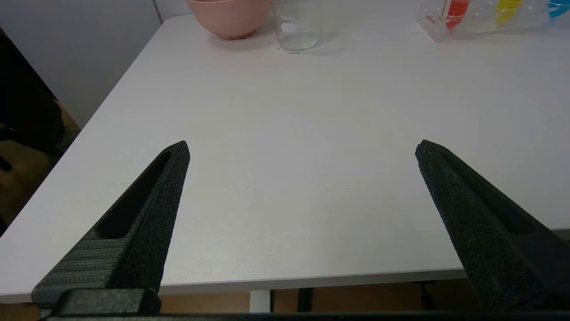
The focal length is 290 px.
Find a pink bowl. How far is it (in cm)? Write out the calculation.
Location: (230, 18)
Endpoints: (197, 19), (265, 19)
Apparent span = 265 − 197 = 68 px
True span ≈ 11.4 cm
Depth = focal length × true span ÷ apparent span = 290 × 11.4 ÷ 68 = 48.6 cm
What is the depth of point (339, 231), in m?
0.229
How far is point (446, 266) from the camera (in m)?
0.201
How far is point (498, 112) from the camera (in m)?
0.305
